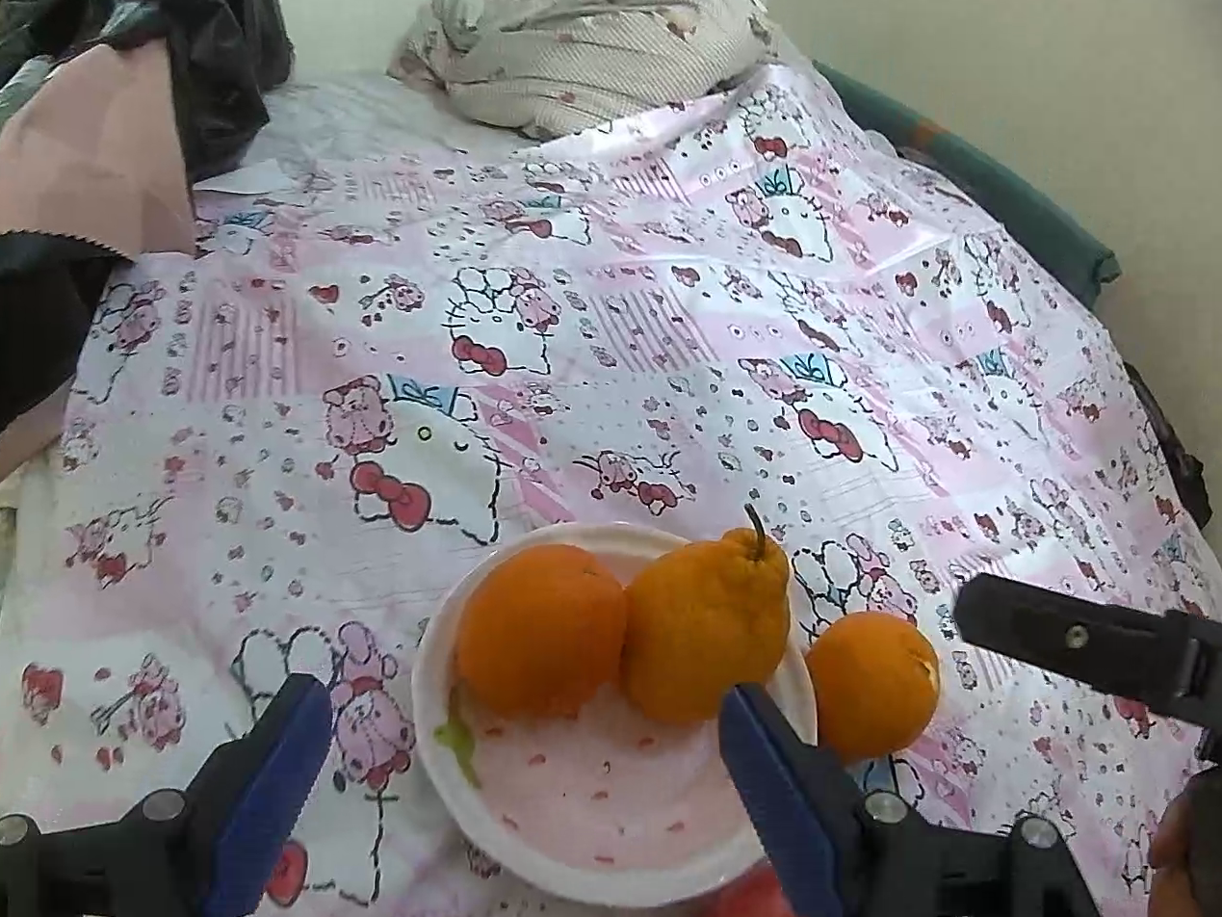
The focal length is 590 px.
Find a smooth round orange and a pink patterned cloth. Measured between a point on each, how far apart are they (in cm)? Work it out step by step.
Smooth round orange: pixel (543, 630), depth ≈ 23.2 cm
Pink patterned cloth: pixel (420, 355), depth ≈ 42.3 cm
Offset across the image ≈ 18.8 cm
Depth offset = 42.3 - 23.2 = 19.1 cm
Straight-line distance = √(offset across the image² + depth offset²) = √(18.8² + 19.1²) = 26.8 cm
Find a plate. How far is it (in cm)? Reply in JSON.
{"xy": [612, 808], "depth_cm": 25.4}
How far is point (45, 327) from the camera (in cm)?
29.5
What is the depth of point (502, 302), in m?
0.471
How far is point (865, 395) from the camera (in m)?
0.455
